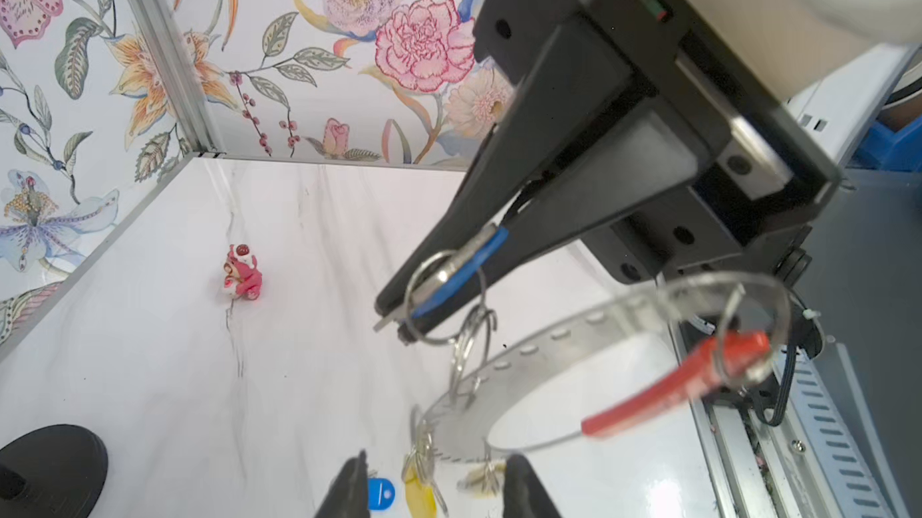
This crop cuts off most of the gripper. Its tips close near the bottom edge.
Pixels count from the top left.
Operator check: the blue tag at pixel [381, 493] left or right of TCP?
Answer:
For the blue tag at pixel [381, 493], it's left.
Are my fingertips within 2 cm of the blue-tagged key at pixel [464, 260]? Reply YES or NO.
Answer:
NO.
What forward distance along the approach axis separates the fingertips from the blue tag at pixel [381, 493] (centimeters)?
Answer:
18 cm along the approach axis.
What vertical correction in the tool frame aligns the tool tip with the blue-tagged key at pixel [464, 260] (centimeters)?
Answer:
Shift 4 cm up.
